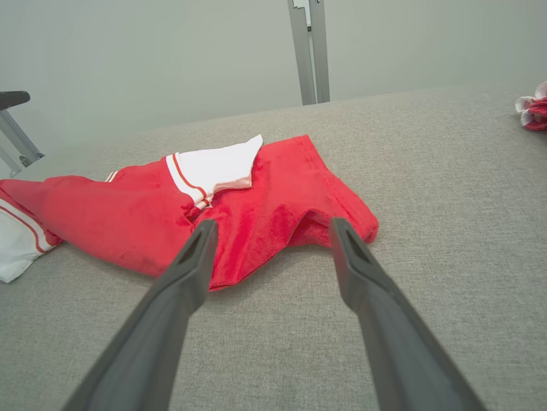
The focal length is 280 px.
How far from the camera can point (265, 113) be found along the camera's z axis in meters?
0.475

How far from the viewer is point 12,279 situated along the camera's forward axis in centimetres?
28.9

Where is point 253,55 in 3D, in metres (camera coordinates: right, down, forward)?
(-0.049, -0.379, 0.705)

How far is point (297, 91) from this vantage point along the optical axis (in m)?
0.754

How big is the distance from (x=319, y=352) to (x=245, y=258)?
3.22 inches

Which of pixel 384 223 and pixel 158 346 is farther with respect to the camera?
pixel 384 223

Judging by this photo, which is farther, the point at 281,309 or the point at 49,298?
the point at 49,298

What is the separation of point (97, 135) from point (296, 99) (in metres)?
0.671

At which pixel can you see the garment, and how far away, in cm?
[139,217], 26.0 cm

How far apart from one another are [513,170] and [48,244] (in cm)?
48.6

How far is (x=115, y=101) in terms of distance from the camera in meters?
0.825

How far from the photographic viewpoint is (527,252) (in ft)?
0.662

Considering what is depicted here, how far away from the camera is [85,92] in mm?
812

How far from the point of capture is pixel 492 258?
20.4 cm

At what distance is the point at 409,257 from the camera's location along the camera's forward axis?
21.7 cm

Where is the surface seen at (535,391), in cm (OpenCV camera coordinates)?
(14.6, 10.3, 15.2)

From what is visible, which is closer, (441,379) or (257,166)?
(441,379)

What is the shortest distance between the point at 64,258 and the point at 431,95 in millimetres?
517
